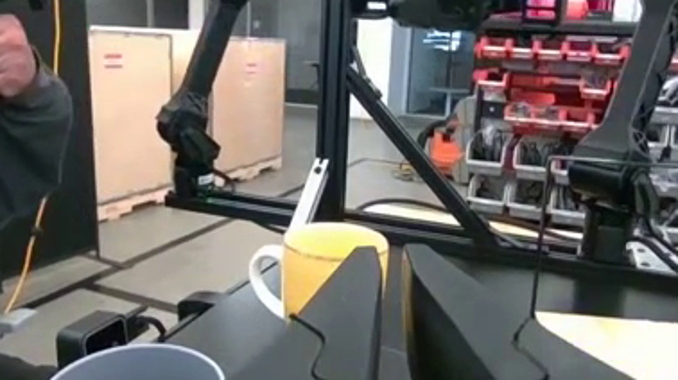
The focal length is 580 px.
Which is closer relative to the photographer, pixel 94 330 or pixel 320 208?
pixel 94 330

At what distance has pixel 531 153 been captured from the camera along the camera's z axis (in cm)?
242.7

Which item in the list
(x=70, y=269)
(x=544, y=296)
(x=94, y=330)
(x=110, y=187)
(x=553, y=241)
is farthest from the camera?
(x=110, y=187)

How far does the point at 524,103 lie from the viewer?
8.090ft

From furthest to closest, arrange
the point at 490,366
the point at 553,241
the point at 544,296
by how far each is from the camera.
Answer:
1. the point at 553,241
2. the point at 544,296
3. the point at 490,366

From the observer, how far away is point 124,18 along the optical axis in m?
4.54

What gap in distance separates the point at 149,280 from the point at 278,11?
296.8 cm

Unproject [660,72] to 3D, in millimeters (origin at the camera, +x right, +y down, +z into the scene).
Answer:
(384, -140, 690)

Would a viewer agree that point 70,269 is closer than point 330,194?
No

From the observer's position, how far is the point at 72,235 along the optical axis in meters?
2.83

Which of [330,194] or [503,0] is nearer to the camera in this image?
[503,0]

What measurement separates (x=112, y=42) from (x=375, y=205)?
274.3 centimetres

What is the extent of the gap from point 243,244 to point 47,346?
129.0cm

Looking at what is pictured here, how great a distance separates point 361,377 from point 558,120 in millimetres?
2535

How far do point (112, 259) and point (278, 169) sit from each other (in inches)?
69.08

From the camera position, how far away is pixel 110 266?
288.9cm

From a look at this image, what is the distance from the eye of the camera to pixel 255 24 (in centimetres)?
502.6

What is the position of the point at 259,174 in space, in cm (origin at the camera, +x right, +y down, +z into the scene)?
(-59.9, -11.6, 436.6)

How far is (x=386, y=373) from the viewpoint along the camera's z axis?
473 millimetres

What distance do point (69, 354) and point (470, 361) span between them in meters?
0.42

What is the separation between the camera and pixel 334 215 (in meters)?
0.83

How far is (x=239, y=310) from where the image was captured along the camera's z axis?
575mm

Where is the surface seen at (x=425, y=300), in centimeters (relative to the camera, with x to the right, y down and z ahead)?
(1.3, 1.6, 8.7)
